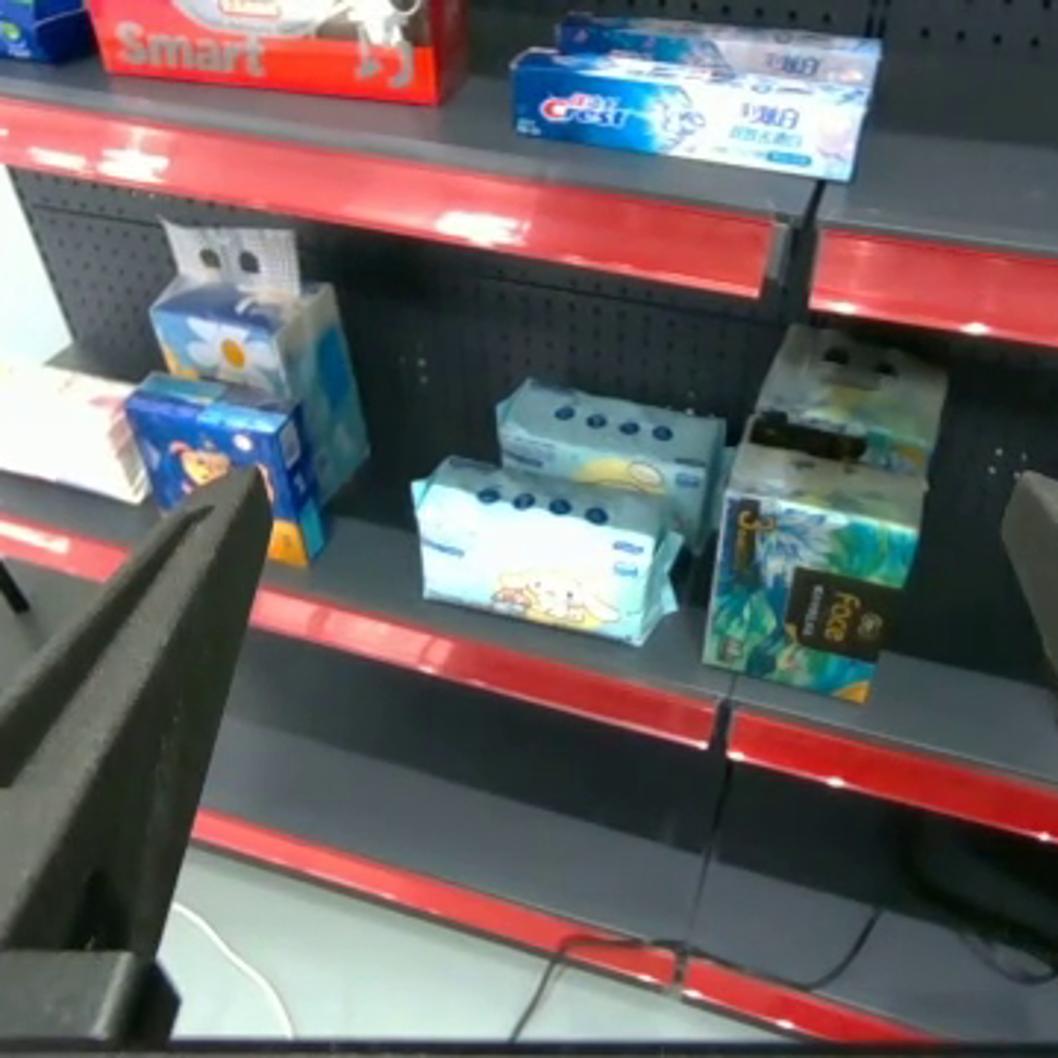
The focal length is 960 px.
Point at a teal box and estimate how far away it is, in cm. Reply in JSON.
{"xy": [551, 553], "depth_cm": 76.4}
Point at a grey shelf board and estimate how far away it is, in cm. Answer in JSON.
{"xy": [941, 709], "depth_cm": 76.0}
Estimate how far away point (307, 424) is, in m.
0.86
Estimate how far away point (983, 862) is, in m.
1.05
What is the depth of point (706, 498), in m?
0.85
